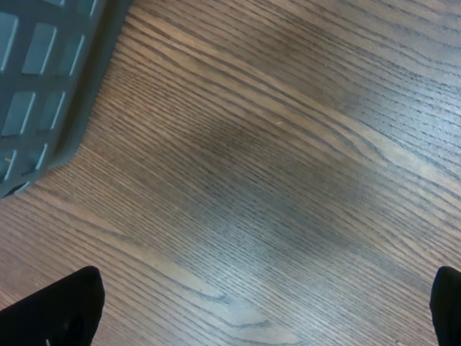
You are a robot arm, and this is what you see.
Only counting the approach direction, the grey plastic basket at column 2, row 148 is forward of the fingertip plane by 8.4 cm.
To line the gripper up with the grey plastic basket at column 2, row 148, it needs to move 14.0 cm to the left.
